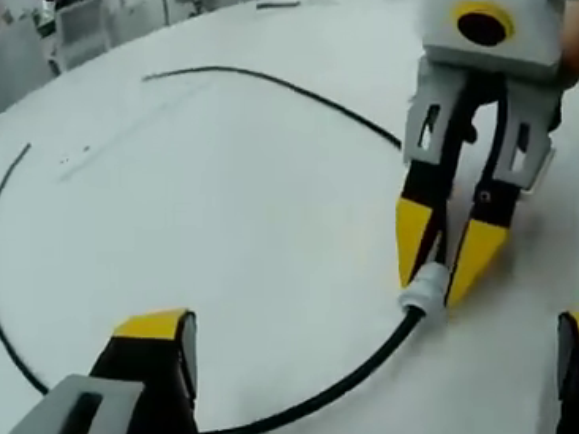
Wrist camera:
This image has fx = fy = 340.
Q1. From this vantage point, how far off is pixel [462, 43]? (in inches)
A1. 4.9 inches

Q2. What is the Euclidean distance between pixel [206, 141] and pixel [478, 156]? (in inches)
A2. 10.9 inches

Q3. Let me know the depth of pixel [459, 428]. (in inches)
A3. 4.9 inches

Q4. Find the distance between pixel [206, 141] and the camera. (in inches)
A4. 13.5 inches

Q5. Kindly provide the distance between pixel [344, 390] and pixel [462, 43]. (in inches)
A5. 6.7 inches

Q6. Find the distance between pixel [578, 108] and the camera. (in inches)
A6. 12.8 inches

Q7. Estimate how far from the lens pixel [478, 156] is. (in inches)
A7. 10.7 inches

